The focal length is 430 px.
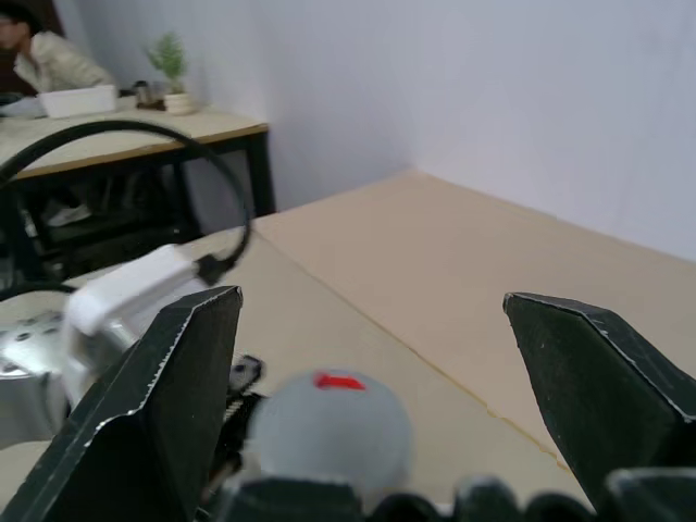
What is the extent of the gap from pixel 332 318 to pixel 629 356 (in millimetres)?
431

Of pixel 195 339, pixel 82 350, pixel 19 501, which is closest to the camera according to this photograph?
pixel 19 501

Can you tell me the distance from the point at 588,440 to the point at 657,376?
0.061 feet

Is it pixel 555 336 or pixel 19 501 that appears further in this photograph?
pixel 555 336

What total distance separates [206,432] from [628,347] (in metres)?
0.072

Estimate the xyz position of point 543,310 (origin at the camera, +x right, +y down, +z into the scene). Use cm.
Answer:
(4.0, 1.0, 8.6)

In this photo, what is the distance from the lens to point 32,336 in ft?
0.688

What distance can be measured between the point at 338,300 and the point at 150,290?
373 millimetres

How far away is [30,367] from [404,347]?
1.075 ft

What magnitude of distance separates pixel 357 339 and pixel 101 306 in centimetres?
33.5

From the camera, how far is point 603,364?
6.8 centimetres

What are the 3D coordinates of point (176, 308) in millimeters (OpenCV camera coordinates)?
(-30, 8, 76)

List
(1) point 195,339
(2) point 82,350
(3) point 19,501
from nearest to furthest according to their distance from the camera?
(3) point 19,501
(1) point 195,339
(2) point 82,350

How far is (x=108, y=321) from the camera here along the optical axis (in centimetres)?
14.3

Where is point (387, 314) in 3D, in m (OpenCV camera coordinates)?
(0.051, 0.061, 0.491)

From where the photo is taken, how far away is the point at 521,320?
0.313ft

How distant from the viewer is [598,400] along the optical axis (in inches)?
2.75

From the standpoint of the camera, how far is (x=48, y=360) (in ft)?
0.643

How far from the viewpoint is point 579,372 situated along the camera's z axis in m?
0.074

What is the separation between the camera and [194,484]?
7.1 centimetres

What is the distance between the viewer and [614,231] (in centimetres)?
61.2

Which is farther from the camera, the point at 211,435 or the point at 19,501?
the point at 211,435
